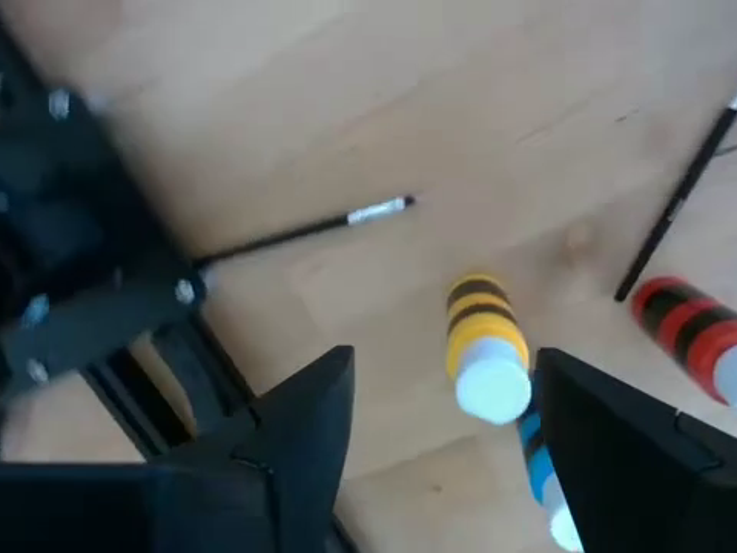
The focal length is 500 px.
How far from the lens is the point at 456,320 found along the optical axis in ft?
0.714

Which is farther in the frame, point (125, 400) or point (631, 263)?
point (125, 400)

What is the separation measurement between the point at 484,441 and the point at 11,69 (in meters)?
0.317

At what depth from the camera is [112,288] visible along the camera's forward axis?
265 mm

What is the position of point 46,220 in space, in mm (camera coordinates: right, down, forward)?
(-138, -24, 220)

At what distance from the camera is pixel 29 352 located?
0.284 m

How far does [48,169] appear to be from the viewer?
0.249m

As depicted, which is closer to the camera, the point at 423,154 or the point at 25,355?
the point at 423,154

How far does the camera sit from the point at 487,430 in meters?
0.293

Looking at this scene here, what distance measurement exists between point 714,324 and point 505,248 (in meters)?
0.101

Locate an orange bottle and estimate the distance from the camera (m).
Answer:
[485,352], 0.182 m

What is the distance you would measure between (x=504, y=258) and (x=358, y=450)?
0.488 ft

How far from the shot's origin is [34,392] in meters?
0.323

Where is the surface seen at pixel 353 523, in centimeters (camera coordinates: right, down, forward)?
(-0.9, 16.2, 32.5)

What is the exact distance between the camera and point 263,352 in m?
0.295

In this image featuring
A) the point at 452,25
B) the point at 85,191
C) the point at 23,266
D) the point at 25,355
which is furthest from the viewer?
the point at 25,355

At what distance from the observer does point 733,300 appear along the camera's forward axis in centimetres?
25.1

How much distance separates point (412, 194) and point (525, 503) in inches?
8.10
